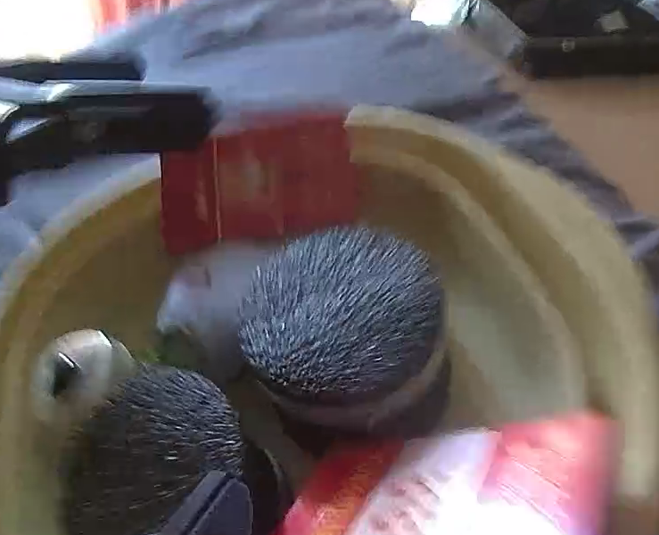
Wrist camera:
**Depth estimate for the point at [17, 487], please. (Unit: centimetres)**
The camera is 18.4 cm from the point at [17, 487].

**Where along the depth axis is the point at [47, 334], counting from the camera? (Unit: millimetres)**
I'd estimate 236 mm.

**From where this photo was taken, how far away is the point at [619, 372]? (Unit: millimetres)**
Roughly 169 mm.

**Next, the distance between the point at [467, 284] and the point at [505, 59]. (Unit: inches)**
Approximately 54.7 in.

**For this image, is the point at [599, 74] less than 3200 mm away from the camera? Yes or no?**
Yes.

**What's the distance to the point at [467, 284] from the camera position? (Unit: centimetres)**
24.1 cm.

